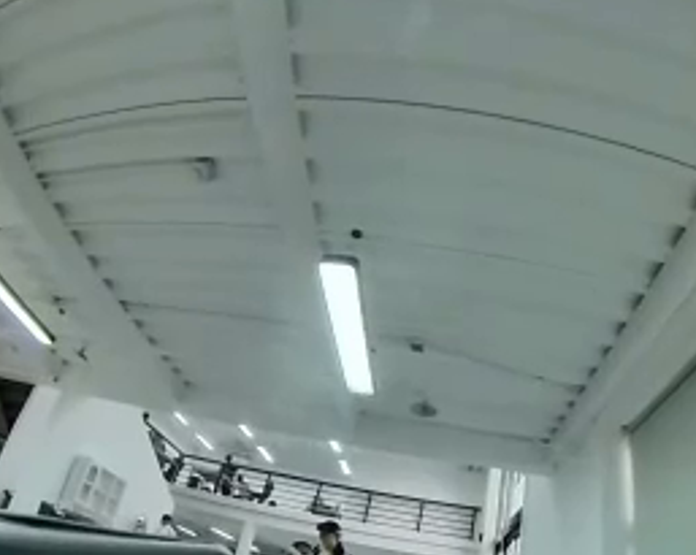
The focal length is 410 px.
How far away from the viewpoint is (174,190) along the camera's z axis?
2382 millimetres

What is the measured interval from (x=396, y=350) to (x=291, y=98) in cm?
168.4

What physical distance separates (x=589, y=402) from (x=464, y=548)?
12.317 feet

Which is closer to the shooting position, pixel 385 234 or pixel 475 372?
pixel 385 234

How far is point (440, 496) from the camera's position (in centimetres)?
512.8

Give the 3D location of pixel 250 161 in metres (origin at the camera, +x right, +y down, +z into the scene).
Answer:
(-0.471, -0.564, 2.115)

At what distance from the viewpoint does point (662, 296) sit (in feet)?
5.440

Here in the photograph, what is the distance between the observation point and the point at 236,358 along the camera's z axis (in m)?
3.471

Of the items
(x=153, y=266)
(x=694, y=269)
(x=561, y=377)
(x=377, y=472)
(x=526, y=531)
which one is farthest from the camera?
(x=377, y=472)

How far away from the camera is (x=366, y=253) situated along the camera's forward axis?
2.295m

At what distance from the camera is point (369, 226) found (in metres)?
2.162

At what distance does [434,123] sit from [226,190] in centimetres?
113.3

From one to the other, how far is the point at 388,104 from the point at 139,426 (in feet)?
21.270

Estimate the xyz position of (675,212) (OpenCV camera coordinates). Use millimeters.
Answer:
(1383, -397, 1500)

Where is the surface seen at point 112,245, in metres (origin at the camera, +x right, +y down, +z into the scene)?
(-1.589, -0.290, 2.855)

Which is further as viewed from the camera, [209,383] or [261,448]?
[261,448]

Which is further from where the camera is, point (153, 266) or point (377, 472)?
point (377, 472)

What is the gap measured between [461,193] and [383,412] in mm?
2265

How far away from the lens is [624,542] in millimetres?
1631

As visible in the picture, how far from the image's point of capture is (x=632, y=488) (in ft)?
6.005

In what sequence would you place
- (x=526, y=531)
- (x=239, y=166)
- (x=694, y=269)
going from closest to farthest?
(x=694, y=269) < (x=239, y=166) < (x=526, y=531)

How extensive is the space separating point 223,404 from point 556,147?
142.39 inches

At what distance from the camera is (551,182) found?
5.486ft
